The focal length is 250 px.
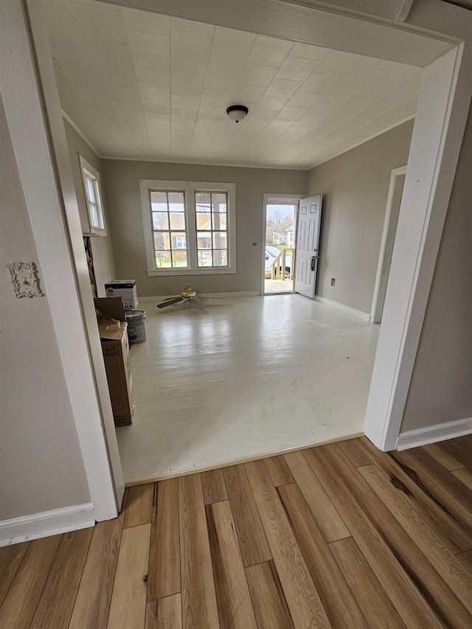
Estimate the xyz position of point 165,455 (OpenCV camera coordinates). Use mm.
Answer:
(-416, 833, 1507)

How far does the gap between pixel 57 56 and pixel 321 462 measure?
3390 mm

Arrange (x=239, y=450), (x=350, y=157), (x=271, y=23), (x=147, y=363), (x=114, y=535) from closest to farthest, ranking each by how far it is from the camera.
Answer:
(x=271, y=23)
(x=114, y=535)
(x=239, y=450)
(x=147, y=363)
(x=350, y=157)

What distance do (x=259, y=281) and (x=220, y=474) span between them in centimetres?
462

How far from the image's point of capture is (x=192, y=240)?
516 cm

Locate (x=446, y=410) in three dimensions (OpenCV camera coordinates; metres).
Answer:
(1.31, 0.59, 1.58)

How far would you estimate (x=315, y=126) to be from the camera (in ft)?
10.5

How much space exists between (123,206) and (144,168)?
0.78 m

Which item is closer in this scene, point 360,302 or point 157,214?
point 360,302

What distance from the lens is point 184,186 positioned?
192 inches

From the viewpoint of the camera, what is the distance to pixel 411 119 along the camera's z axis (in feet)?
9.70

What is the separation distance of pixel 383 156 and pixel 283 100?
1708 millimetres

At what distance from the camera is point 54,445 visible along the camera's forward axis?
1.02m

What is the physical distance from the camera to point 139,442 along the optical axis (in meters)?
1.61

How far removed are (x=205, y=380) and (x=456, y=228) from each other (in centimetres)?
199

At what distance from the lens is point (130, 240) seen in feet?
16.1

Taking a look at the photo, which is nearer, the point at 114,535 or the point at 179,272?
the point at 114,535

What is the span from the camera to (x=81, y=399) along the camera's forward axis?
0.97 m

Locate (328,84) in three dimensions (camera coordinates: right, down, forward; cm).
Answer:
(84, -208, 230)

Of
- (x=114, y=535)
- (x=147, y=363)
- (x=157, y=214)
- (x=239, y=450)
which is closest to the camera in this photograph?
(x=114, y=535)

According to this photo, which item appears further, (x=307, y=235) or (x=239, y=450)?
(x=307, y=235)

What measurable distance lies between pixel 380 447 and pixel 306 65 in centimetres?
285

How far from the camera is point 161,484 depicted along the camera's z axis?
1337 mm
